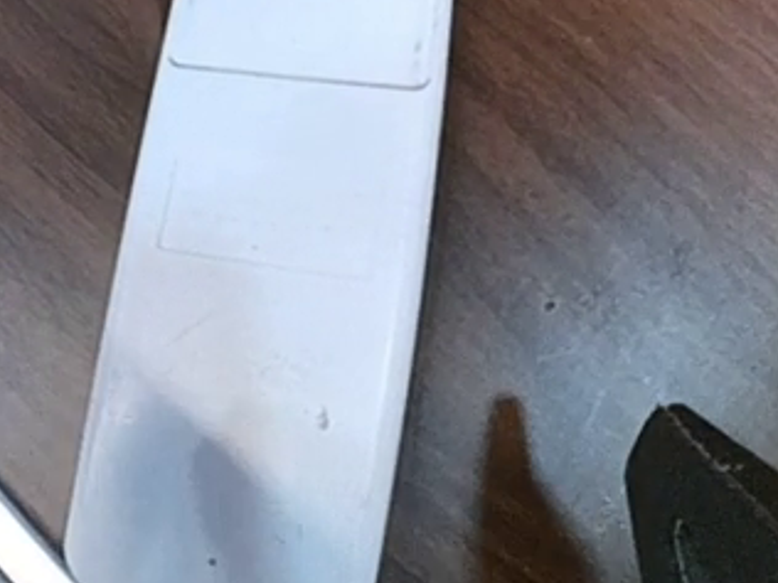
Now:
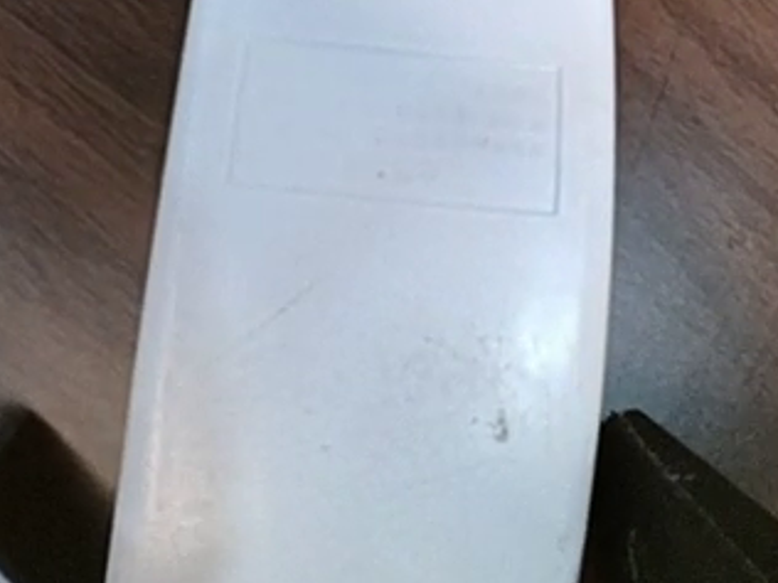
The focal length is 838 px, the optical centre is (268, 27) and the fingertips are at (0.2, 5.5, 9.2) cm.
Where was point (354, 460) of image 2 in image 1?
[226, 432]
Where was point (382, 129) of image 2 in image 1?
[259, 217]
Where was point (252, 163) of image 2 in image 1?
[174, 237]
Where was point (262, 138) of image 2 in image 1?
[181, 221]
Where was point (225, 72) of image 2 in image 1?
[161, 176]
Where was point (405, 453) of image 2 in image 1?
[259, 433]
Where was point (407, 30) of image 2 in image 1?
[282, 150]
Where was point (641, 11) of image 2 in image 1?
[487, 125]
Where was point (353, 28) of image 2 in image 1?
[246, 148]
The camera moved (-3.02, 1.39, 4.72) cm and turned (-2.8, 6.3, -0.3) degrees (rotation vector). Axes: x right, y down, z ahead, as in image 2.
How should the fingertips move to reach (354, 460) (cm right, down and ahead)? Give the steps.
Match in image 1: (226, 432)
Lens distortion: noticeable, but triangulation still works here
Corrected for the turn = (226, 432) rotated by (2.8, -6.3, 0.3) degrees = (133, 386)
Parallax in x = 133 - 354 = -221 px
Pixels from centre = 133 - 268 = -135 px
Depth = (focal length · move right - pixels from centre · move ahead) / parallax = (838 · (-3.02) - (-135) · 4.72) / (-221) = (-2530.76 - (-637.2)) / (-221) = -1893.56 / (-221) = 8.6 cm
Right of the camera ≈ 1.0 cm
Down from the camera ≈ 4.9 cm
Offset = (right, down, depth) - fingertips = (1.0, 4.9, 8.6) - (0.2, 5.5, 9.2) = (0.8, -0.6, -0.6) cm
Between the fingers? yes
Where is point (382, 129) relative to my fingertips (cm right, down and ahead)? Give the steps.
Match in image 1: (259, 217)
Lens distortion: small
Corrected for the turn = (259, 217) rotated by (2.8, -6.3, 0.3) degrees = (166, 175)
Parallax in x = 166 - 382 = -216 px
Pixels from centre = 166 - 268 = -102 px
Depth = (focal length · move right - pixels from centre · move ahead) / parallax = (838 · (-3.02) - (-102) · 4.72) / (-216) = (-2530.76 - (-481.44)) / (-216) = -2049.32 / (-216) = 9.5 cm
Right of the camera = (x - centre x) · depth / focal length = (382 - 268) · 9.5 / 838 = 1.3 cm
Down from the camera = (y - centre y) · depth / focal length = (129 - 27) · 9.5 / 838 = 1.2 cm
Offset = (right, down, depth) - fingertips = (1.3, 1.2, 9.5) - (0.2, 5.5, 9.2) = (1.1, -4.3, 0.3) cm
Between the fingers? no
